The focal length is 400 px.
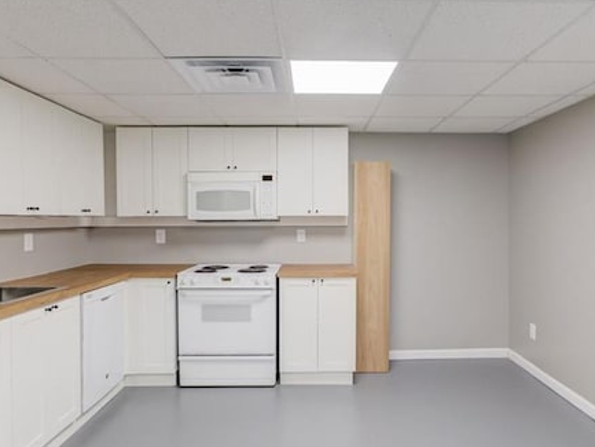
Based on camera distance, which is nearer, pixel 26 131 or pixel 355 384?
pixel 26 131

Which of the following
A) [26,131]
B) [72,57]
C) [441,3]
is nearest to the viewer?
[441,3]

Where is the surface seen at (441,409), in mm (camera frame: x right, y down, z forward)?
(1092, 1403, 2939)

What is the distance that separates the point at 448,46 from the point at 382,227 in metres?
2.01

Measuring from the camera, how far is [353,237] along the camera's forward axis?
3897 mm

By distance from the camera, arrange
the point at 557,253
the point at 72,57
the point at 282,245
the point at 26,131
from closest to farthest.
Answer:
the point at 72,57 < the point at 26,131 < the point at 557,253 < the point at 282,245

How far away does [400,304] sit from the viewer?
405cm

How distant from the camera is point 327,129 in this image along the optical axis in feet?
12.2

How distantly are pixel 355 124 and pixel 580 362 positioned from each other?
2.63 m

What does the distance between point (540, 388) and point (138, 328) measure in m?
3.47

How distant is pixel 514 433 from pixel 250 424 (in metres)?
1.78

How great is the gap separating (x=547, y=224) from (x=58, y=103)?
4.10 meters

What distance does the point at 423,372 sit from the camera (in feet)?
12.1

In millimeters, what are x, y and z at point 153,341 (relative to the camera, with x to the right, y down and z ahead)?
(-1245, 1026, 3425)

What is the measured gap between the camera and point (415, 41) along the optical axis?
6.39 feet

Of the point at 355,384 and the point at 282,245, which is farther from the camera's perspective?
the point at 282,245

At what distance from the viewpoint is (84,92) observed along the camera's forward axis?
2756mm

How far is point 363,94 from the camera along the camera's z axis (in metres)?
2.76

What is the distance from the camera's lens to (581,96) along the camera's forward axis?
278 centimetres

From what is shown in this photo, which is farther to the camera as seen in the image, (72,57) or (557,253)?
(557,253)

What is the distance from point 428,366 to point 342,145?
230 centimetres

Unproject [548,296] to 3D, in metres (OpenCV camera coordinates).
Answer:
(2.17, 0.63, 3.36)

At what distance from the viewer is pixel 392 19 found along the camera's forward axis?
1.74 metres
